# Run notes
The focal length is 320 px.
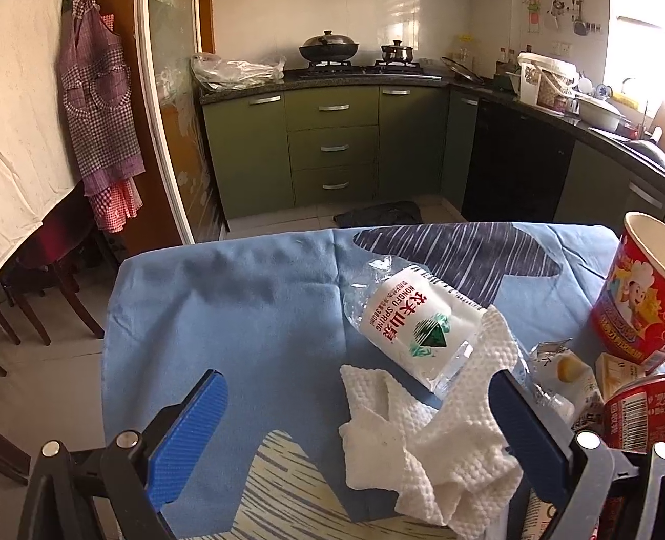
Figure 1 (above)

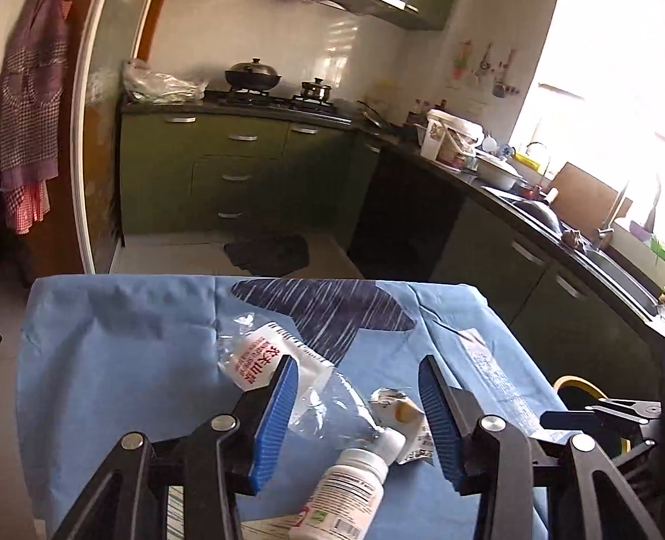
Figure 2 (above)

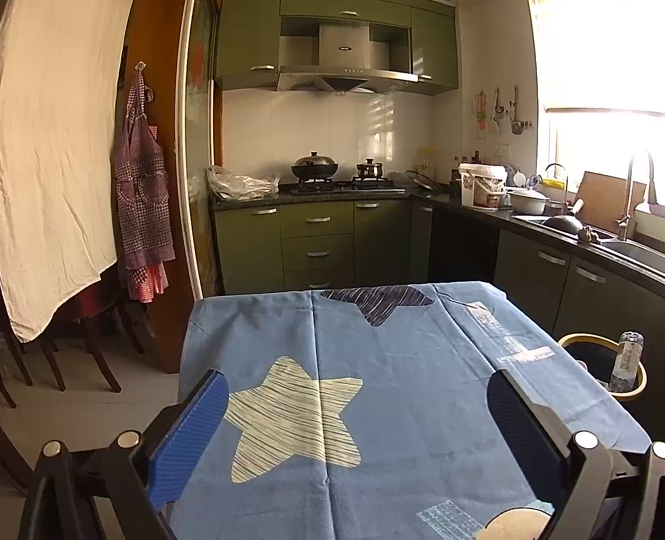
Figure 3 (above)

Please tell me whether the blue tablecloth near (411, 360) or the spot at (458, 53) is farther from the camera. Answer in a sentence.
The spot at (458, 53) lies farther out.
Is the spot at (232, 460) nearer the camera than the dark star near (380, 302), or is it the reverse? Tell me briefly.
Looks like the spot at (232, 460).
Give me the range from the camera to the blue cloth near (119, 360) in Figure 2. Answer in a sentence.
Its depth is about 9.5 inches.
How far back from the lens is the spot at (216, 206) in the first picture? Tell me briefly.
63.6 inches from the camera.
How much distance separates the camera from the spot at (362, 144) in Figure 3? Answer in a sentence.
The depth is 91.7 inches.
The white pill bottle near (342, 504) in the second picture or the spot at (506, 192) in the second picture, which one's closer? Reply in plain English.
Closer: the white pill bottle near (342, 504) in the second picture
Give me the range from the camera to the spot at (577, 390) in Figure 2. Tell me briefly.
Roughly 17.4 inches from the viewpoint.
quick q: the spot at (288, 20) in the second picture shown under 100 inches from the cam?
Yes
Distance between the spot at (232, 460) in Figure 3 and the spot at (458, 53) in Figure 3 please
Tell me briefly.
About 103.8 inches, straight-line.
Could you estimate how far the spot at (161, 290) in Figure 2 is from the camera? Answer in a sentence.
It's about 12.3 inches away.
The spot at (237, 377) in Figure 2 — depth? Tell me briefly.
Roughly 9.4 inches from the viewpoint.
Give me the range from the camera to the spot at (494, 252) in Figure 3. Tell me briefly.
Depth: 49.0 inches.
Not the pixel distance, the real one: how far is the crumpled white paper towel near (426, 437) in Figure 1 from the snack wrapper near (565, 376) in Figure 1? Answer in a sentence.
It's about 4.4 inches.
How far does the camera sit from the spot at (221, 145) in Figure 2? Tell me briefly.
55.8 inches.
